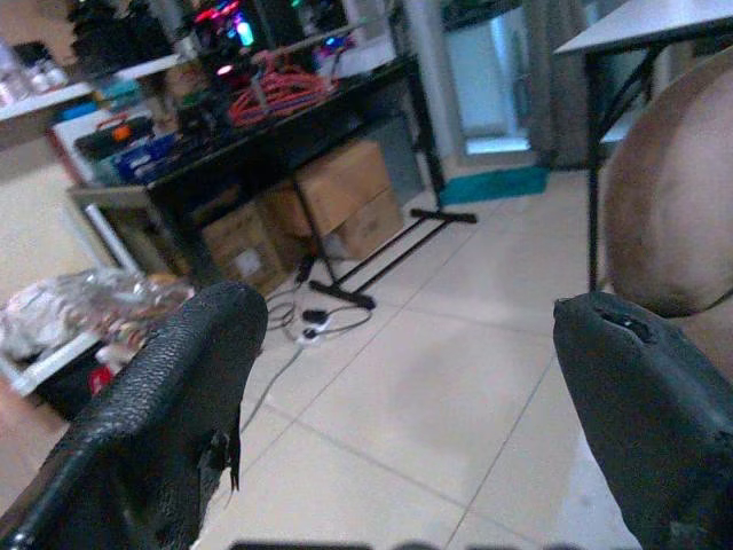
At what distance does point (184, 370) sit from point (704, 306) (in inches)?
33.55

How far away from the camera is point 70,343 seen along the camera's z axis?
1.499m

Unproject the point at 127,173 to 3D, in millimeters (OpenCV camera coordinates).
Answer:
(-805, -332, 1518)

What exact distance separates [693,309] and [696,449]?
2.632 feet

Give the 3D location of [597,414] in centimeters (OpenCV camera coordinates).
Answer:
(4.0, 2.5, 8.5)

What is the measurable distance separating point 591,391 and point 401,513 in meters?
1.014

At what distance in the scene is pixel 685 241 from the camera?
27.13 inches

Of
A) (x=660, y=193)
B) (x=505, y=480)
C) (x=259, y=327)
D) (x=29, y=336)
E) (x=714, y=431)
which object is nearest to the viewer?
(x=714, y=431)

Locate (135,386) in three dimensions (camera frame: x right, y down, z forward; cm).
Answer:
(-3.2, 1.5, 6.2)

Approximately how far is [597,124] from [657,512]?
1199 millimetres

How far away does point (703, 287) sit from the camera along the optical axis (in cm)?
71.5

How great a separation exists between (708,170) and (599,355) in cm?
77.9

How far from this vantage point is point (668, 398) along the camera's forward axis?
0.066 m

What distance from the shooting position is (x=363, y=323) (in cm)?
157.7

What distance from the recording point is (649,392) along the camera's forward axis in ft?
0.227

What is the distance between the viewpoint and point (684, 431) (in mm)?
63

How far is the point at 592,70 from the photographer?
104.5 centimetres

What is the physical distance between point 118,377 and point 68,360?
1724mm

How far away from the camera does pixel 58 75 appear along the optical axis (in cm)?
164.2

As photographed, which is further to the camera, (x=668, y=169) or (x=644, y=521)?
(x=668, y=169)

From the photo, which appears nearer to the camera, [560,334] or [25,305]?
[560,334]

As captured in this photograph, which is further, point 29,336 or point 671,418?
point 29,336

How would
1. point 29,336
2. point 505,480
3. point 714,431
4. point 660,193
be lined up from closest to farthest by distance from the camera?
point 714,431 < point 660,193 < point 505,480 < point 29,336
